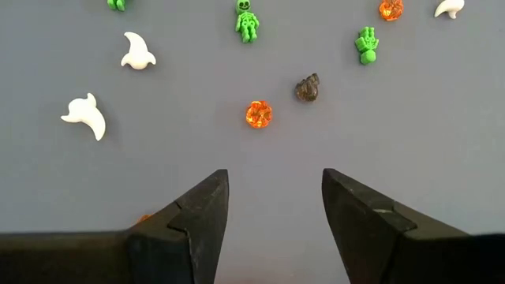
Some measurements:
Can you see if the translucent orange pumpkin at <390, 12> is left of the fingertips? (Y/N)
N.
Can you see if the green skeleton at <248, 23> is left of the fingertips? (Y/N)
Y.
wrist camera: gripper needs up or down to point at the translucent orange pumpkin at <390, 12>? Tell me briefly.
Up, toward the translucent orange pumpkin at <390, 12>.
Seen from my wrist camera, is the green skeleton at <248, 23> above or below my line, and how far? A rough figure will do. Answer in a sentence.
Shift 74 mm up to line up.
